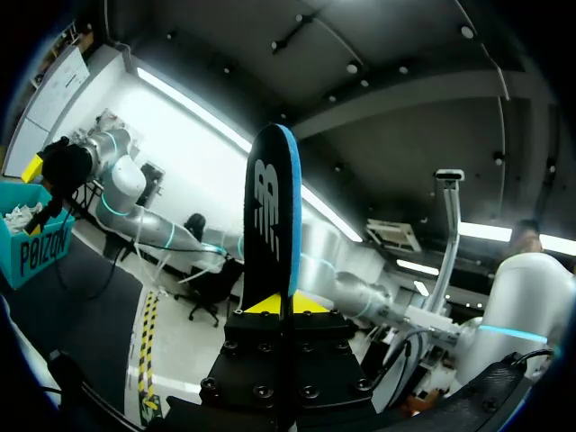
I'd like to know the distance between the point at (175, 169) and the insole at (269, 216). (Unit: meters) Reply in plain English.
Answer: Between the point at (175, 169) and the insole at (269, 216), the distance is 3.13 metres.
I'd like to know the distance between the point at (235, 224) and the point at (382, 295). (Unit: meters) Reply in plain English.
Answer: Between the point at (235, 224) and the point at (382, 295), the distance is 3.00 metres.
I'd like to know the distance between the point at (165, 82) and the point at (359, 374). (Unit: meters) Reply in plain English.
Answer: Between the point at (165, 82) and the point at (359, 374), the distance is 3.57 metres.
